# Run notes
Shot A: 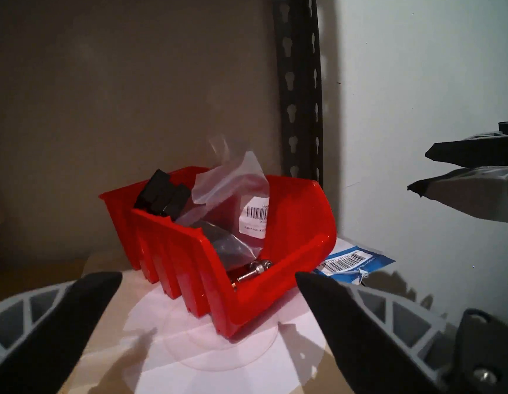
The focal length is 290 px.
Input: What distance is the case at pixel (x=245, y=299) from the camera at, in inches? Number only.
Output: 6.0
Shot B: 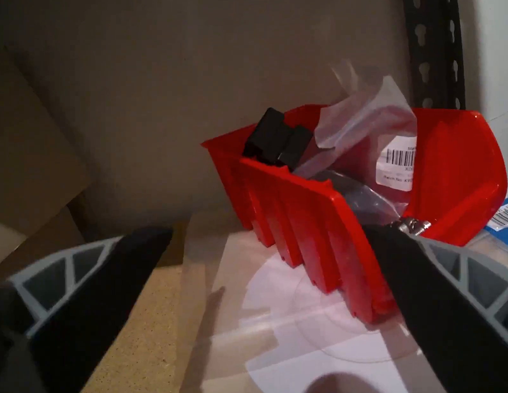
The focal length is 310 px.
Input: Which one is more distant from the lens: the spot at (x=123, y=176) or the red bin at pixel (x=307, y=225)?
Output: spot at (x=123, y=176)
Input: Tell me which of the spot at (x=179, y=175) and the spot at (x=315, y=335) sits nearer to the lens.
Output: spot at (x=315, y=335)
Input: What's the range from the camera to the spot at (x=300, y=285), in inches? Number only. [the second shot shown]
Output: 7.1
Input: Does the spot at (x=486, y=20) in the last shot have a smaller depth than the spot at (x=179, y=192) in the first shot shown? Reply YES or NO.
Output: NO
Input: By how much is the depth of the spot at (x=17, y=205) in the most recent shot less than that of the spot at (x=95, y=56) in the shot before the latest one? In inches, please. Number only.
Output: 1.8
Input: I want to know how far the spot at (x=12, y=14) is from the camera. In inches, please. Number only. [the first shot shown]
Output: 9.7
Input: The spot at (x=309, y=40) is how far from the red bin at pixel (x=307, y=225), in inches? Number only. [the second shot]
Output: 9.0
